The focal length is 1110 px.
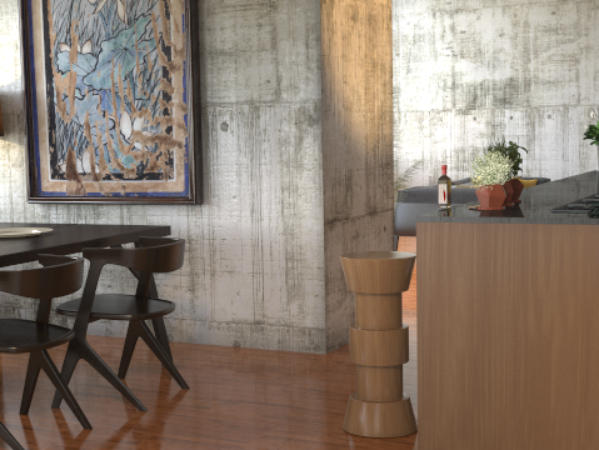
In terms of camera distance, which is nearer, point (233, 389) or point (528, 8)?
point (233, 389)

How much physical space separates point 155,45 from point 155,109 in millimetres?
489

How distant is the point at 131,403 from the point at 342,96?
3.03m

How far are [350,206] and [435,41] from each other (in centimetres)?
1114

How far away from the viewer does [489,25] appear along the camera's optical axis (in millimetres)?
18814

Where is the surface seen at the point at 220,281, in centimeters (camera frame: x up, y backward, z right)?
(-44, -855, -61)

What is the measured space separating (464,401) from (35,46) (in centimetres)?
537

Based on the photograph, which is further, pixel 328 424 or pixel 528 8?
pixel 528 8

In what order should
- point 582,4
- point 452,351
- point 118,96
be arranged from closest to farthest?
point 452,351
point 118,96
point 582,4

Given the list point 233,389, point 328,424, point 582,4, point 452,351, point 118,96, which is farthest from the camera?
point 582,4

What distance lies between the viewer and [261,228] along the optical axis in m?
8.36

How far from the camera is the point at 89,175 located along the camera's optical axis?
29.1 feet

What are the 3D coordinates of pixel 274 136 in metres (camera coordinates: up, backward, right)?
(0.65, -8.25, -0.19)

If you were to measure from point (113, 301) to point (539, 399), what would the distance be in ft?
10.0

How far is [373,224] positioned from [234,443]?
11.5 ft

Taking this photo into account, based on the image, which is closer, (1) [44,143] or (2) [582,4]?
(1) [44,143]

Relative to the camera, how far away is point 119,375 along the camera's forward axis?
7452mm

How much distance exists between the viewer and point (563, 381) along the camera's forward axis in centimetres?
490

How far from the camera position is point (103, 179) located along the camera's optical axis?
8836 millimetres

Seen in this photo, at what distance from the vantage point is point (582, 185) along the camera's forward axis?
7.08 m

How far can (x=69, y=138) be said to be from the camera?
8933 mm

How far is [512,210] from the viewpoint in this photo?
529cm

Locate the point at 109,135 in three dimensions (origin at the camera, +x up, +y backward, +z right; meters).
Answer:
(0.72, -8.77, -1.52)
